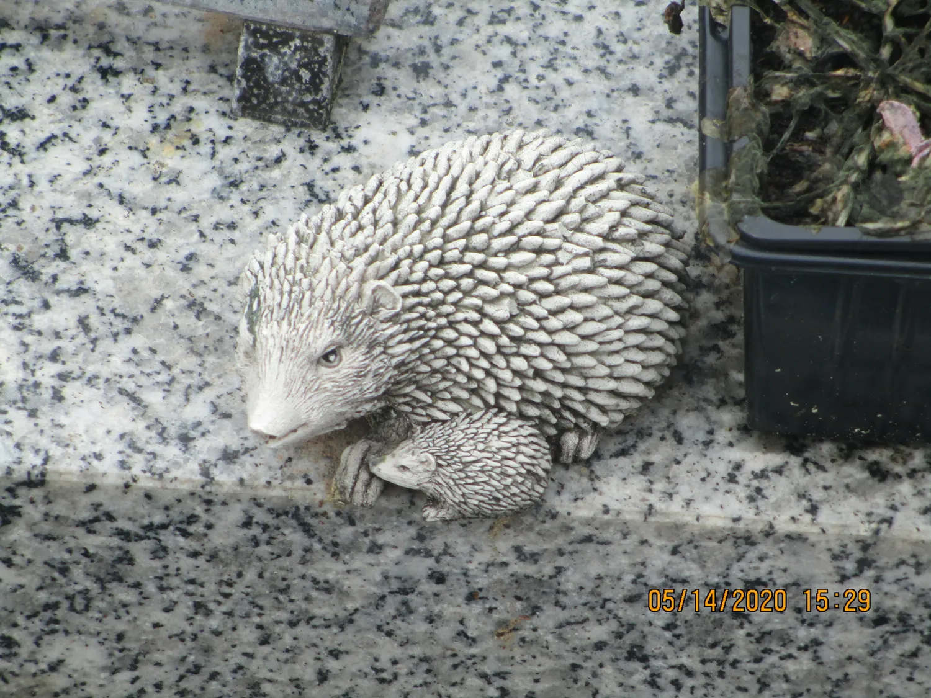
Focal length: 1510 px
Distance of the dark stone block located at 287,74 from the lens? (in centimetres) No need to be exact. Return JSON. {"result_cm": 69}
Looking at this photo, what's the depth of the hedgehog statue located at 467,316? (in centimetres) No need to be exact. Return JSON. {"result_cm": 56}
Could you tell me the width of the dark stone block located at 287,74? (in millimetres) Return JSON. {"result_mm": 44}
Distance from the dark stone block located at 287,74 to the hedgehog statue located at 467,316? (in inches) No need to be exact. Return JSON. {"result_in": 7}
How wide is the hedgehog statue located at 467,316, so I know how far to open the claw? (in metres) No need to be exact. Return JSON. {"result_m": 0.14}
